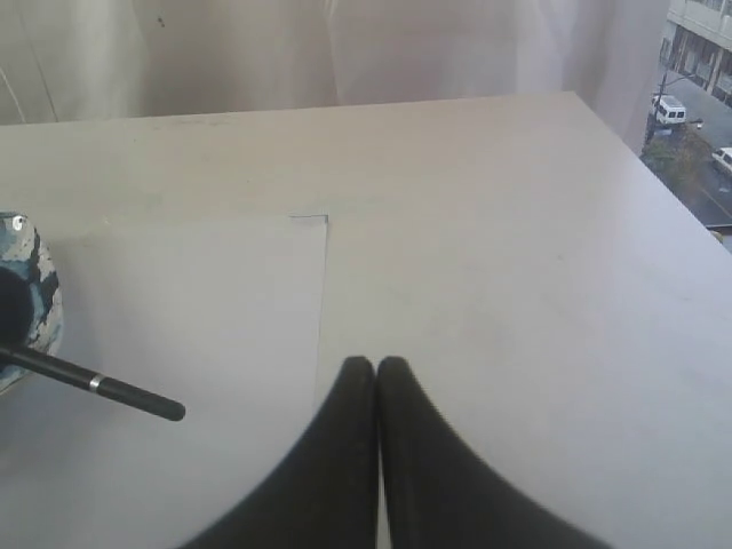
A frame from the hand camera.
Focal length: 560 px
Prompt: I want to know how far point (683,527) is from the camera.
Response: ~25.7cm.

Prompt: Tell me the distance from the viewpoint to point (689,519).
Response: ~26.0cm.

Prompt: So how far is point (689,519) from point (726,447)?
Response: ~5.2cm.

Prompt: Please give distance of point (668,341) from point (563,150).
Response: ~27.9cm.

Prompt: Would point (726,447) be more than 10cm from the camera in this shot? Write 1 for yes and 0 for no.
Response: 1

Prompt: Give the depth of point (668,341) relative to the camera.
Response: ~35.3cm.

